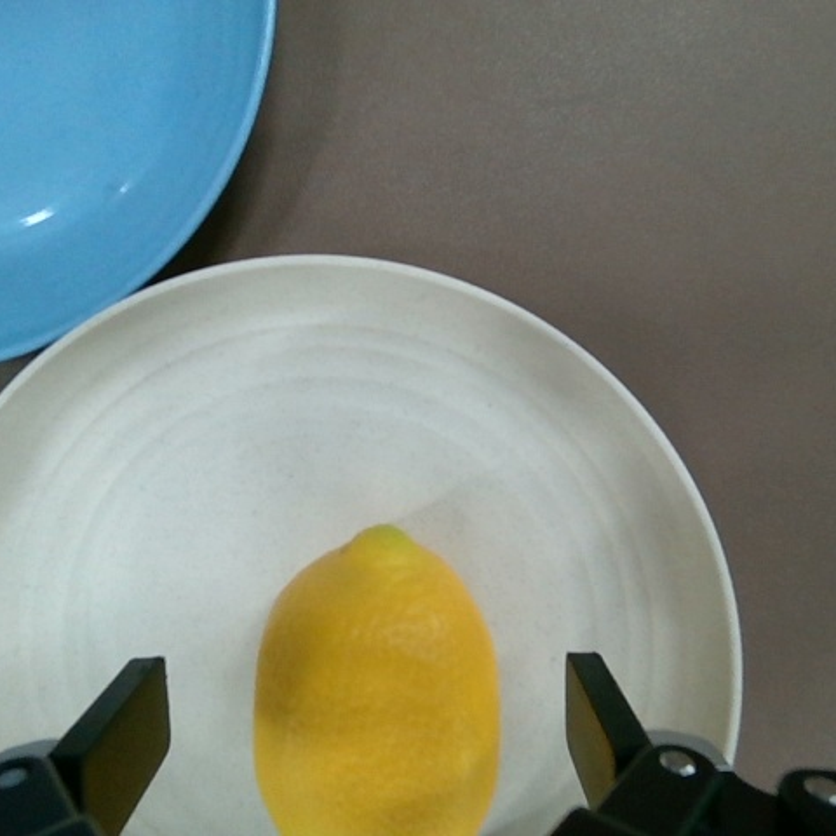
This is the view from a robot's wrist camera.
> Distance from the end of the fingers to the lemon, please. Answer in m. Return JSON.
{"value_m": 0.004}
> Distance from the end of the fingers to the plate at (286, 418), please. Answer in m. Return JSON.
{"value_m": 0.072}
